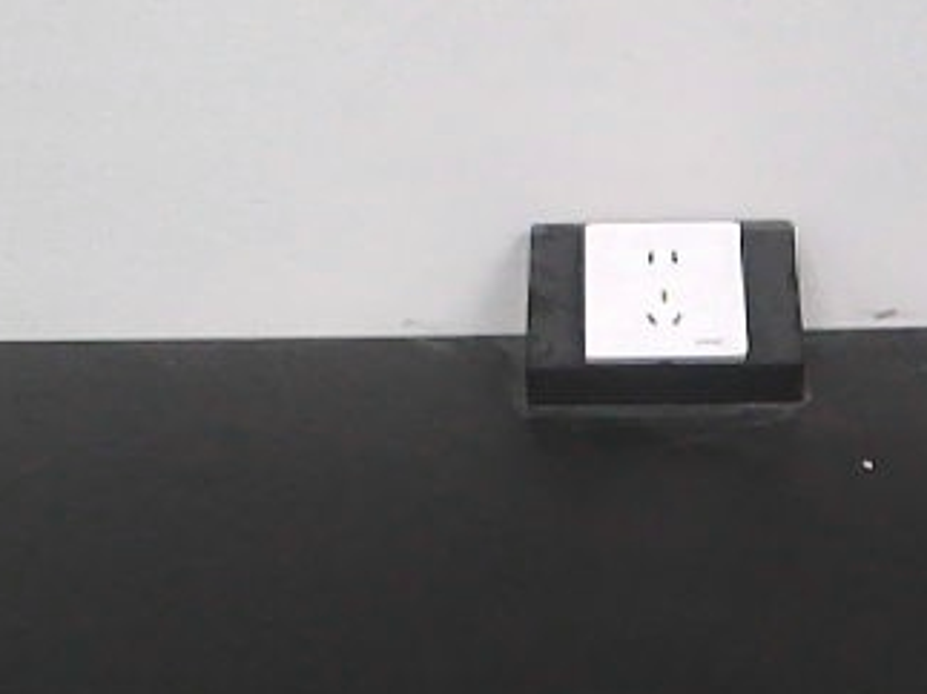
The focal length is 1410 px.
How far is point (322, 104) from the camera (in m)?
0.746
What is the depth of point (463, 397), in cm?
75.9
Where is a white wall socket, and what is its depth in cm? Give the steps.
Position in the image: (664, 282)
Endpoints: (586, 291), (741, 291)
Size in pixels = 741 - 586 = 155 px
True size ≈ 8.2 cm
Depth = focal length · true size / size in pixels = 1410 · 8.2 / 155 = 74.6 cm
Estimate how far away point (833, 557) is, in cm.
63.0
